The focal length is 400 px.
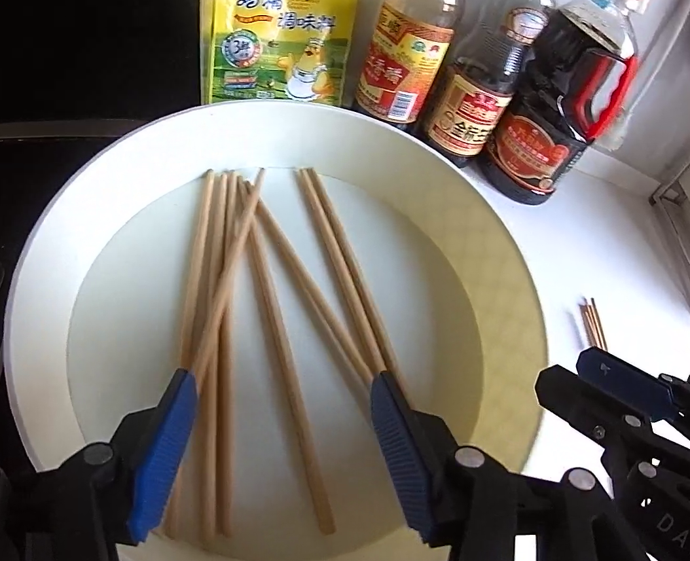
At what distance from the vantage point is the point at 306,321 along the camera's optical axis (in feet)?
0.784

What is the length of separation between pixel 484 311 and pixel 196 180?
0.734 ft

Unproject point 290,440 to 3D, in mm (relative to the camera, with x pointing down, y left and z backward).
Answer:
(86, 27, -201)

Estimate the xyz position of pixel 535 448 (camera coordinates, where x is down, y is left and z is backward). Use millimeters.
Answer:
(83, -98, -172)

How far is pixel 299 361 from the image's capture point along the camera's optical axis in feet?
0.740

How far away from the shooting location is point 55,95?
0.872 feet

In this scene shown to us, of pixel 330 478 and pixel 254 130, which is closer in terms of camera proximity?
pixel 330 478

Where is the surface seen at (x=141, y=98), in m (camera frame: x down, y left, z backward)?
(-0.160, 0.172, -0.290)

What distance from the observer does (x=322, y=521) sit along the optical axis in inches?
7.16

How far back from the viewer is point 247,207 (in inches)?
10.39

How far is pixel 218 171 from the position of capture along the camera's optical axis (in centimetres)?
27.5

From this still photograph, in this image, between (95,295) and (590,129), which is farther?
(590,129)

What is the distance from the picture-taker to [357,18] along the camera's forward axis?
311mm

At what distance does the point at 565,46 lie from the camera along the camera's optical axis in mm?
260

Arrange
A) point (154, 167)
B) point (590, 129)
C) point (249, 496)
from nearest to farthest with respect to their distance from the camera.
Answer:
point (249, 496)
point (154, 167)
point (590, 129)

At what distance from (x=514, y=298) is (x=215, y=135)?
0.737ft

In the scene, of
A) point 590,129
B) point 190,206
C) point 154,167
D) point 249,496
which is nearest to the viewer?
point 249,496

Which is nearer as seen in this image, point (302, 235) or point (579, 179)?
point (302, 235)

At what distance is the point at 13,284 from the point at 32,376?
1.82 inches

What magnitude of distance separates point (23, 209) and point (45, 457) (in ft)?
0.763

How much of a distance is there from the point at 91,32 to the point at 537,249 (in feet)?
1.455

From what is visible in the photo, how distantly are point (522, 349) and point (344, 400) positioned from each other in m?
0.112

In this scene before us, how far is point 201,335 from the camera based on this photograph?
0.213 metres
